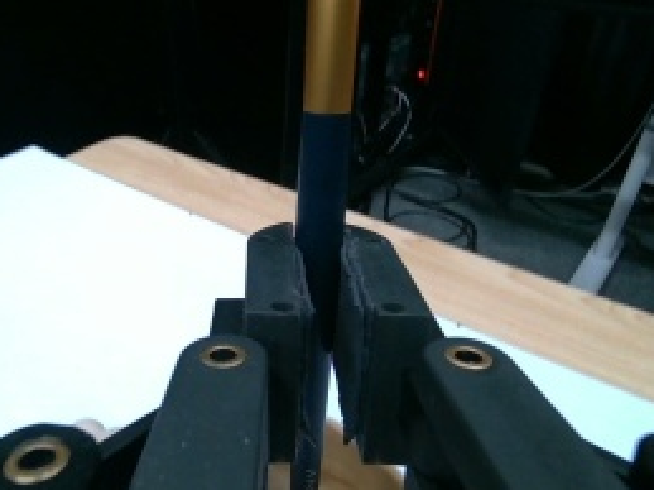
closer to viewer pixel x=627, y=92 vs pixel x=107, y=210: Pixel x=107, y=210
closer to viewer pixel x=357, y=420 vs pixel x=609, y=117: Pixel x=357, y=420
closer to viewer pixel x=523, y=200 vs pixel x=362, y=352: Pixel x=362, y=352
